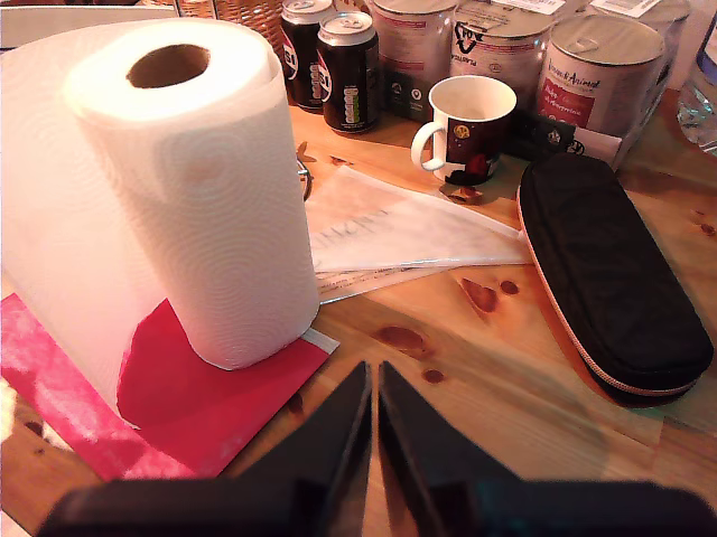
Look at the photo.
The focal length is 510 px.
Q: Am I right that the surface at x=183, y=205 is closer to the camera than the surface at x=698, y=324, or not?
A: Yes
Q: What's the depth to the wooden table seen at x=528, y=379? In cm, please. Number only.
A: 37.0
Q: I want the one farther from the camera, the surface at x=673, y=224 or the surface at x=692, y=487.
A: surface at x=673, y=224
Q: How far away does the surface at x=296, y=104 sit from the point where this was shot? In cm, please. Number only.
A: 62.9
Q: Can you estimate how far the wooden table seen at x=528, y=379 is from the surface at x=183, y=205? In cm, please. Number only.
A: 26.5
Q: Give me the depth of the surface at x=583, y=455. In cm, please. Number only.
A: 33.3
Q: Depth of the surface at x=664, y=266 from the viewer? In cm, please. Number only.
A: 37.3
